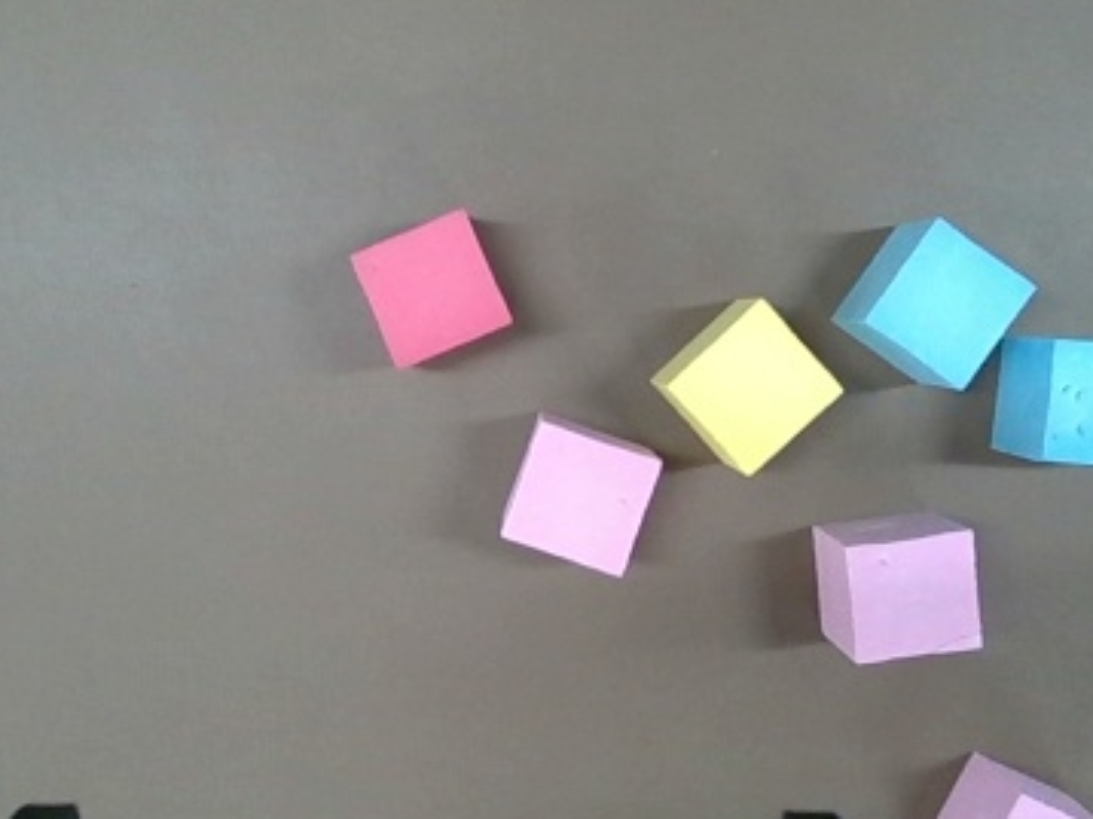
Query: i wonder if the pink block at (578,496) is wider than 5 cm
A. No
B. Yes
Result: B.
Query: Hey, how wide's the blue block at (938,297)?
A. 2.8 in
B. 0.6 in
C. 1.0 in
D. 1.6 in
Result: A.
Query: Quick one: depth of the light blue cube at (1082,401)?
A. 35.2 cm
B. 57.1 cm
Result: B.
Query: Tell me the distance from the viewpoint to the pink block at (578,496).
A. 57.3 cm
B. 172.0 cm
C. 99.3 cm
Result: A.
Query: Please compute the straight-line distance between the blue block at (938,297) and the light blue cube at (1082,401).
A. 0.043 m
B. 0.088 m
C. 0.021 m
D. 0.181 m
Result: B.
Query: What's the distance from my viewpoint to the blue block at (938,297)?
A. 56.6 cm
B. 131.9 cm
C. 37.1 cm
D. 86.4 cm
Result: A.
